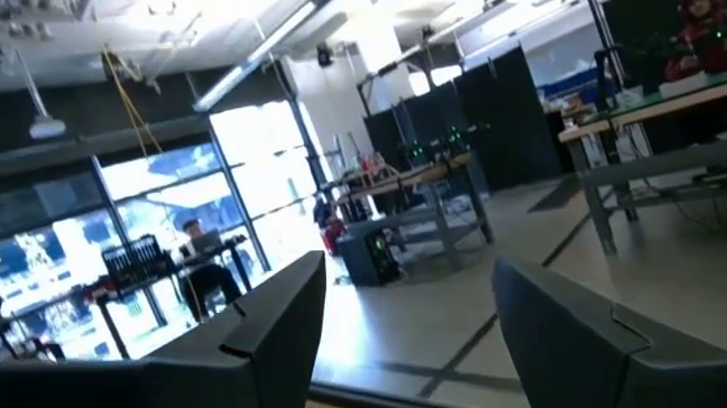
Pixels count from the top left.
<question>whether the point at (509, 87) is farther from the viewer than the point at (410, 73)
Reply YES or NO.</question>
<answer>NO.</answer>
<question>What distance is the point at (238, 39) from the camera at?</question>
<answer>16.6 ft.</answer>
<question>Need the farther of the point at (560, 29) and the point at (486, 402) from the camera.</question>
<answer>The point at (560, 29).</answer>
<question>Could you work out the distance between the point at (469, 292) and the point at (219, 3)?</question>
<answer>11.9 ft.</answer>
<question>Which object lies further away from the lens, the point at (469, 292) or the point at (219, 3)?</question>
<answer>The point at (219, 3).</answer>
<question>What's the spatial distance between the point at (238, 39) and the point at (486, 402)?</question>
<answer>15.6 ft.</answer>
